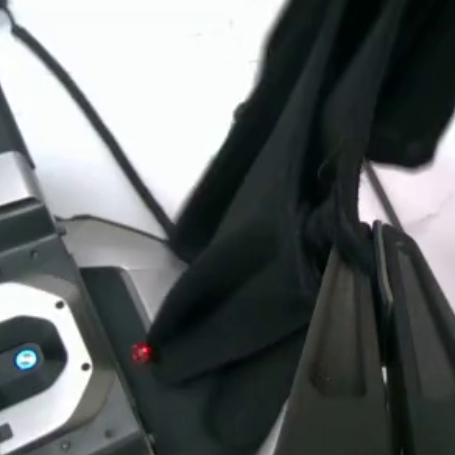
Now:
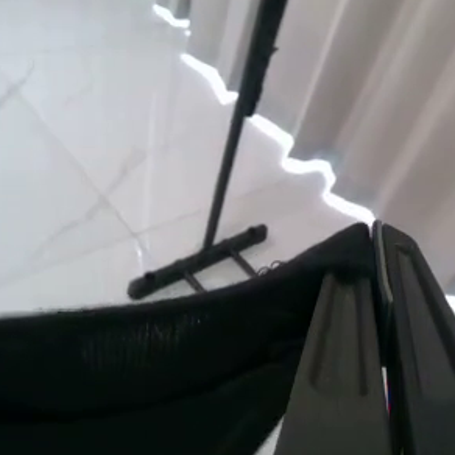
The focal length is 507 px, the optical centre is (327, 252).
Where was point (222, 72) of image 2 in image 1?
out of view
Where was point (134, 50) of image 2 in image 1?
out of view
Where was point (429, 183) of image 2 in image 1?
out of view
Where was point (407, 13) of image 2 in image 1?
out of view
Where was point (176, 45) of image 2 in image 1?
out of view
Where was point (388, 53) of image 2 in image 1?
out of view
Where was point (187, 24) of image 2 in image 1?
out of view
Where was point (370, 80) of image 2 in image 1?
out of view
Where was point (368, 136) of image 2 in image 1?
out of view
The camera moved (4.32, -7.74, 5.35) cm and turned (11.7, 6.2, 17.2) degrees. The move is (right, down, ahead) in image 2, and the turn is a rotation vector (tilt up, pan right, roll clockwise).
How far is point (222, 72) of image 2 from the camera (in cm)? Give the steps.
In image 1: out of view, so can't triangulate
Depth by eye ≈ 179.1 cm
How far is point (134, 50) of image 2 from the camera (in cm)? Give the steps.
In image 1: out of view, so can't triangulate
Depth by eye ≈ 171.2 cm
